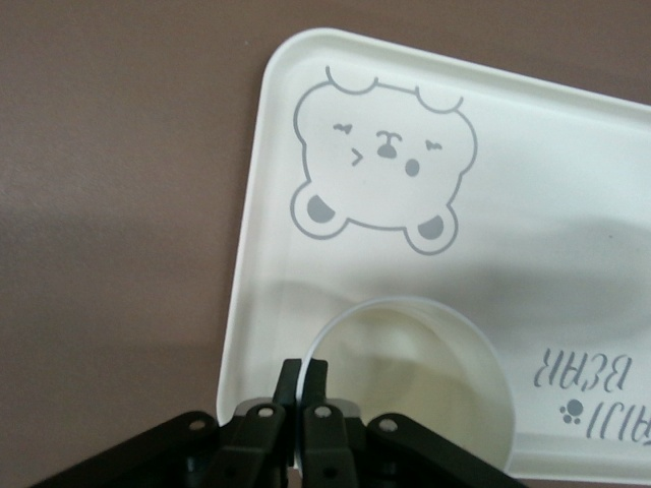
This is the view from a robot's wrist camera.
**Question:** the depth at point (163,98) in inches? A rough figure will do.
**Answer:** 8 inches

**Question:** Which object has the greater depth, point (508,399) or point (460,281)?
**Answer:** point (460,281)

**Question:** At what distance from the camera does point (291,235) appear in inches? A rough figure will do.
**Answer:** 8 inches

